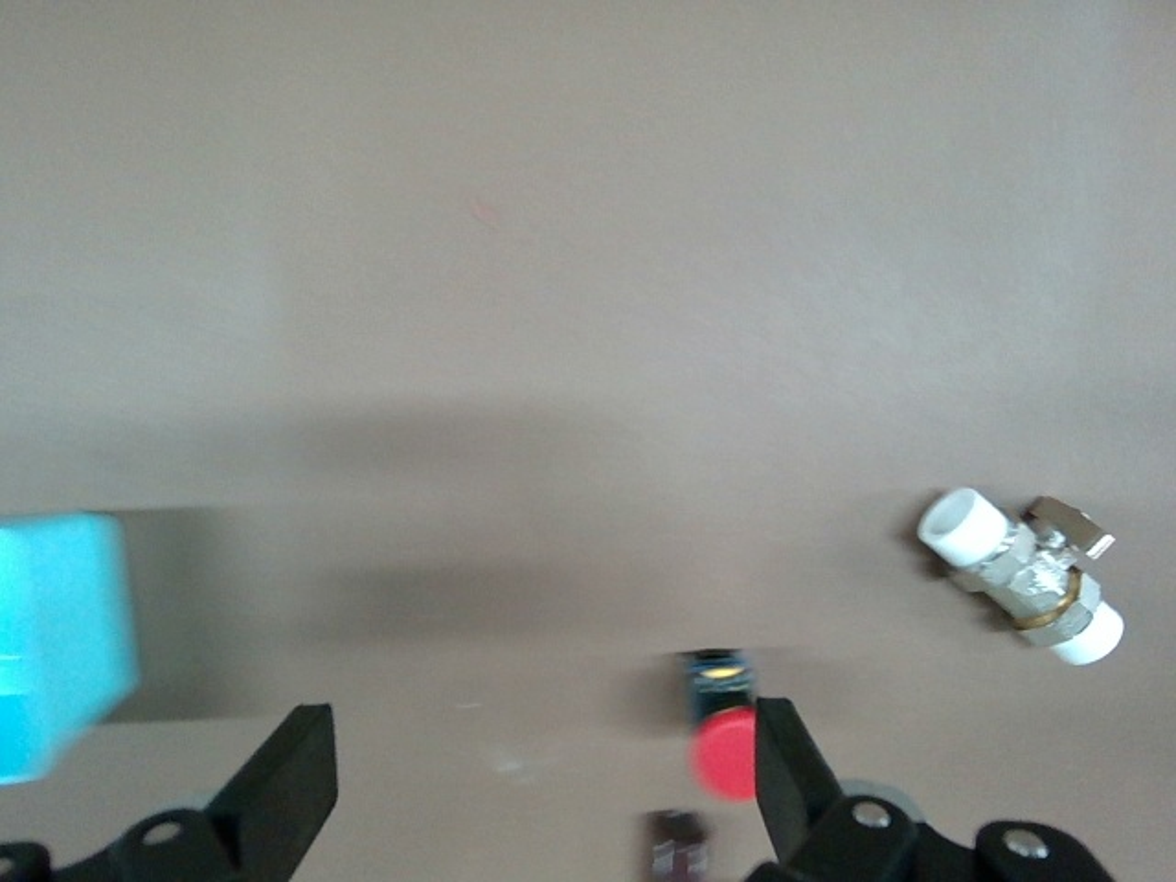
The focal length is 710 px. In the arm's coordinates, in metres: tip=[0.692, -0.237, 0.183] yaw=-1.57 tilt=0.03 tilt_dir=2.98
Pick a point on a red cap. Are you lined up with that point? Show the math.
Red cap: at (724, 739)
Spot straight below the gripper: (575, 527)
Gap right in the picture ≈ 0.062 m
Gap up in the picture ≈ -0.073 m
Picture right, in the arm's axes = (cos(yaw), sin(yaw)) = (cos(-1.57), sin(-1.57)) = (0.001, -1.000)
Picture up, in the arm's axes = (-sin(yaw), cos(yaw)) = (1.000, 0.001)
Move = gap right · picture right + gap up · picture up = 0.062 · (0.001, -1.000) + (-0.073) · (1.000, 0.001) = (-0.073, -0.062) m
Goal = tip + move = (0.692, -0.237) + (-0.073, -0.062) = (0.619, -0.299) m
Distance to move = √((-0.073)² + (-0.062)²) = 0.096 m
Lined up (within 0.02 m)? 0.096 ≥ 0.02, so no
